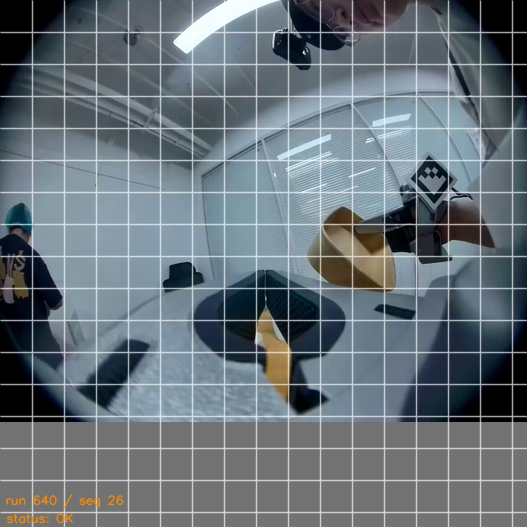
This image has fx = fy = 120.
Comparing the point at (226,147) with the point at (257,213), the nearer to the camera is the point at (257,213).
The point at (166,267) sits 120 cm from the camera.
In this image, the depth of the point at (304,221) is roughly 110 cm.
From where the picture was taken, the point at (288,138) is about 125 cm away.
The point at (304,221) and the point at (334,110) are 127 cm apart.
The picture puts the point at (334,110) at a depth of 104 cm.
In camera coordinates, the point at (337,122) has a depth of 103 cm.
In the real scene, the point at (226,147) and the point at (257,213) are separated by 110 cm, point to point.
